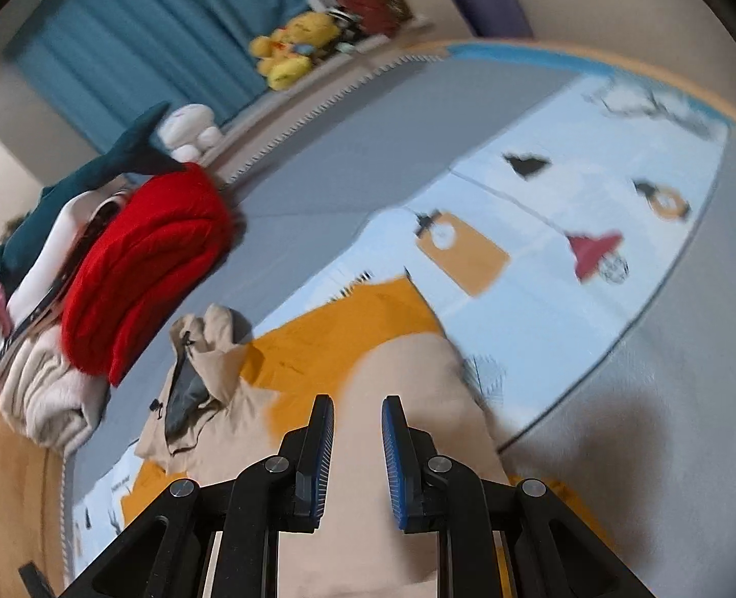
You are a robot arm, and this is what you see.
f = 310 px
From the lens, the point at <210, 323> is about 40.1 centimeters away.
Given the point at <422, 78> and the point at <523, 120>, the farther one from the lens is the point at <422, 78>.
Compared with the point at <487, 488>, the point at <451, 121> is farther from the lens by 42.0 centimeters.
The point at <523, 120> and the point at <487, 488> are 51.6 centimeters apart.
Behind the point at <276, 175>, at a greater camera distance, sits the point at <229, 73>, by 43.0 centimeters.
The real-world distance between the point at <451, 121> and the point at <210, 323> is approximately 52.0 centimeters.
